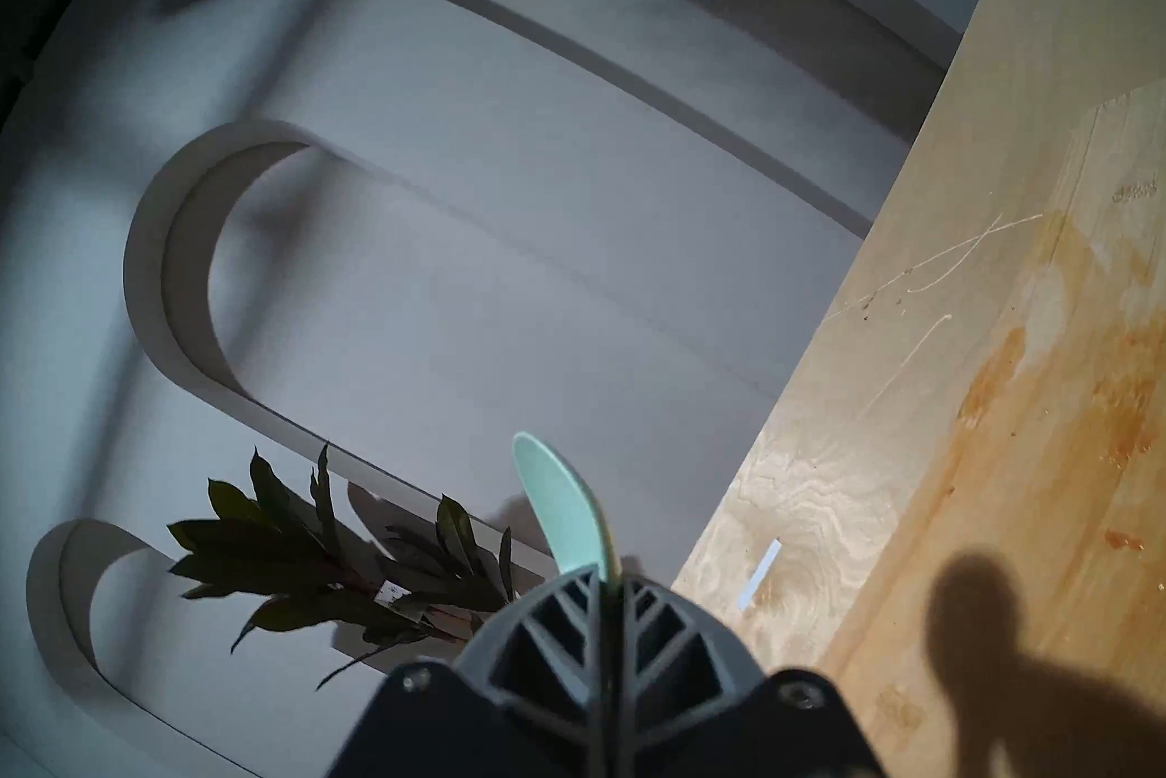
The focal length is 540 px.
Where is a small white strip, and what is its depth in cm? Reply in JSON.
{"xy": [759, 576], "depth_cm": 30.0}
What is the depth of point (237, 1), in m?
1.271
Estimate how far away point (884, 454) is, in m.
0.250
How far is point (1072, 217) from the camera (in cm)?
17.3
